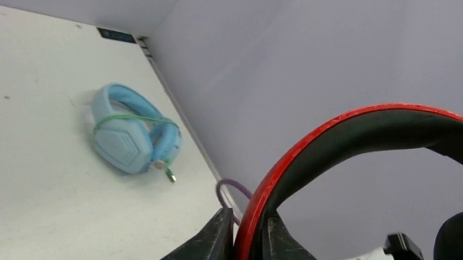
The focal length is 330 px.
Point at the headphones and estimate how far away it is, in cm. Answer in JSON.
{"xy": [133, 149], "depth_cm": 61.7}
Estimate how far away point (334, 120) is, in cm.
13.0
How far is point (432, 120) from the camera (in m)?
0.147
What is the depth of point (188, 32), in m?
0.887
